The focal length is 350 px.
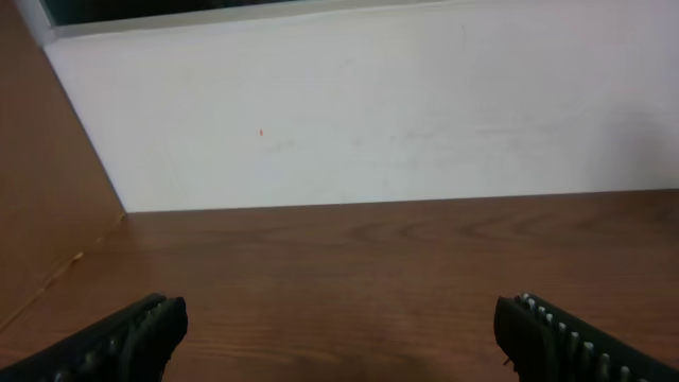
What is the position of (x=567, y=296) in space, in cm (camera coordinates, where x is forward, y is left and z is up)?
(47.2, -31.1, -14.5)

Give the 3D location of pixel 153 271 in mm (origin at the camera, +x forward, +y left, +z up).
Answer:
(597, 329, -139)

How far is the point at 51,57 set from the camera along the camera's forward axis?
0.609 m

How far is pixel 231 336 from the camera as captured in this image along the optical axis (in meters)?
0.468

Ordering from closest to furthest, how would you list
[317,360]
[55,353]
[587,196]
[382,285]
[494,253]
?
[55,353], [317,360], [382,285], [494,253], [587,196]

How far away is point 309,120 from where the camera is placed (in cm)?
63.7

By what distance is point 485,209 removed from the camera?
2.173ft

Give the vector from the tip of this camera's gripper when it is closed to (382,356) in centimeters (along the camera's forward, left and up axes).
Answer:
(32.8, -5.1, -16.9)

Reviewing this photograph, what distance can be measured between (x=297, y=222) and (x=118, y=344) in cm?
61.2

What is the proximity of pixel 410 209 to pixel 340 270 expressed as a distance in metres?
0.208

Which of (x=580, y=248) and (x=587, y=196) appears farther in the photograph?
(x=587, y=196)

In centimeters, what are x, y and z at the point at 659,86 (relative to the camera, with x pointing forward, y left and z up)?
(57.1, -53.0, 17.5)

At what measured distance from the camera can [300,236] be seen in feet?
2.113

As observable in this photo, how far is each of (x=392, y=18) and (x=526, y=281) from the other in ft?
1.479

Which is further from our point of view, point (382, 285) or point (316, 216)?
point (316, 216)

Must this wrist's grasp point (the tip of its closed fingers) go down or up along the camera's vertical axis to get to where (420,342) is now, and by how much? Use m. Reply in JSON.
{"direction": "down", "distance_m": 0.157}

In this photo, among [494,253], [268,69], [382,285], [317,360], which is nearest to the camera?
[317,360]

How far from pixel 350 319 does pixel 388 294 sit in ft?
0.231

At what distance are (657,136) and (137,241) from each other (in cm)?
99.5

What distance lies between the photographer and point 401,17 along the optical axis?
1.777 feet

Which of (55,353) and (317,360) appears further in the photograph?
(317,360)

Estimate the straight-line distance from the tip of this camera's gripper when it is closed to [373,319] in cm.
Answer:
40.4

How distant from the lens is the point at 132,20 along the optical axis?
0.598 m

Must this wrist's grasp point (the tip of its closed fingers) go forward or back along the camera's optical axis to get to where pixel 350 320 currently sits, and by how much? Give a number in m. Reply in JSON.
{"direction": "forward", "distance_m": 0.377}

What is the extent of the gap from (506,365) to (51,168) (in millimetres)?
779

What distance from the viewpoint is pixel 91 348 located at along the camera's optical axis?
0.065 metres

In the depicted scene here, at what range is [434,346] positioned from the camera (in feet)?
1.404
